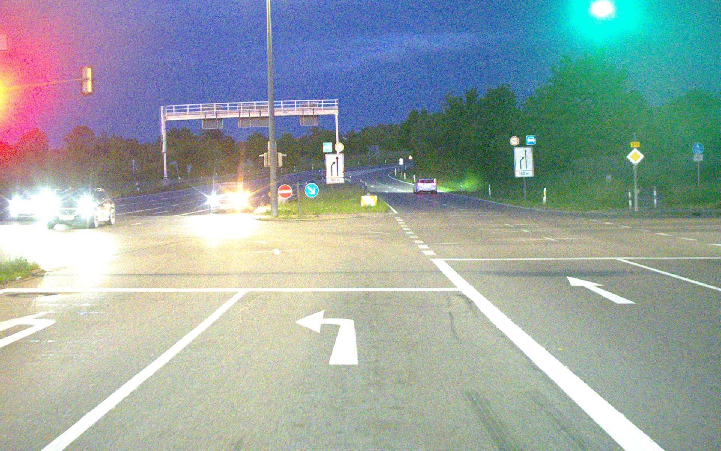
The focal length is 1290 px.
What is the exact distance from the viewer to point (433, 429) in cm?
852

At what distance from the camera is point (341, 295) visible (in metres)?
18.9

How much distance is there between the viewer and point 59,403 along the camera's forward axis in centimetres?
940

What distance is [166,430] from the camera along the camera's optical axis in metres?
8.40

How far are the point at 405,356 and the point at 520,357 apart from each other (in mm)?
1070

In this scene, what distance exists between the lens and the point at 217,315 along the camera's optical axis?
16097mm

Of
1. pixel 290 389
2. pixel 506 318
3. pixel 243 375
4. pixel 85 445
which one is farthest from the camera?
pixel 506 318

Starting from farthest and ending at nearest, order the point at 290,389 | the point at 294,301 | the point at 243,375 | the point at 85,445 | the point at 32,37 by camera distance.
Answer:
the point at 32,37 > the point at 294,301 > the point at 243,375 > the point at 290,389 > the point at 85,445

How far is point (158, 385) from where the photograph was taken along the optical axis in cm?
1034

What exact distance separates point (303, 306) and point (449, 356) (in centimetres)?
538

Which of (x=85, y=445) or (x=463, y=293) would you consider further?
(x=463, y=293)

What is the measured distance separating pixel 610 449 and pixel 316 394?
2.84 meters

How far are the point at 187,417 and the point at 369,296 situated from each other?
381 inches

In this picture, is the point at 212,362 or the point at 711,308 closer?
the point at 212,362

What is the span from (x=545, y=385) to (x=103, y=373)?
3.74 m

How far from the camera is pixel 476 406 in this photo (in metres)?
9.41

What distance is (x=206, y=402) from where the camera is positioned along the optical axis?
9.50 metres

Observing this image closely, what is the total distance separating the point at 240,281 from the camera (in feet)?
70.5

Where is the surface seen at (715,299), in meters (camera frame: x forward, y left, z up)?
(17.85, -4.97, -1.08)

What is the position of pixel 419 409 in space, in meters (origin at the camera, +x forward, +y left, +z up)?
(9.18, -0.44, -1.33)

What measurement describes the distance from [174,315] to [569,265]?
11.1 m

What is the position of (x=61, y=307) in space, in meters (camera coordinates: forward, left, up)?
(17.23, 3.97, -1.15)

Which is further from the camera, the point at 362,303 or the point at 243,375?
the point at 362,303
